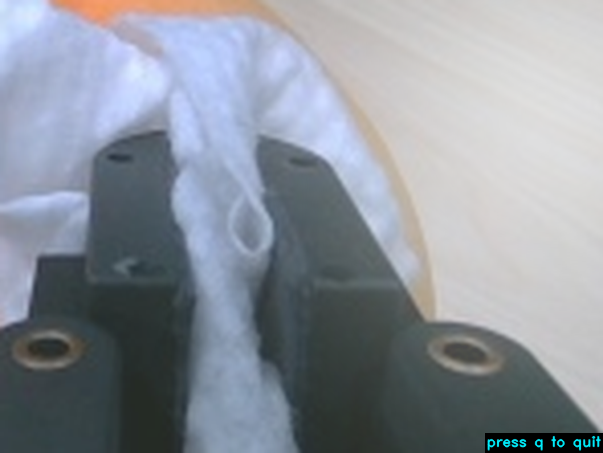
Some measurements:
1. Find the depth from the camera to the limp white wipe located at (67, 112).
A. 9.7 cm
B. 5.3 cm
A
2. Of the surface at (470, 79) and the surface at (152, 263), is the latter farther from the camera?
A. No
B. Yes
A
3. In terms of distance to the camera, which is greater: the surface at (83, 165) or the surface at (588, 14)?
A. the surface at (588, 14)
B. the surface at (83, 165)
A
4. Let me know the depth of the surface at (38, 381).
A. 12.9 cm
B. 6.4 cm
B
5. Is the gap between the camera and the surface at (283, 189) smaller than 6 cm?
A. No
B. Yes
A
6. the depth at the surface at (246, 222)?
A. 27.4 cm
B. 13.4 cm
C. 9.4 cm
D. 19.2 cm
C
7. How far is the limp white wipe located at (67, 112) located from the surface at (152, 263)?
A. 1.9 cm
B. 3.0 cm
B
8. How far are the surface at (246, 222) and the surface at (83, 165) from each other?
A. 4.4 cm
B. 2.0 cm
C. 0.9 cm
B
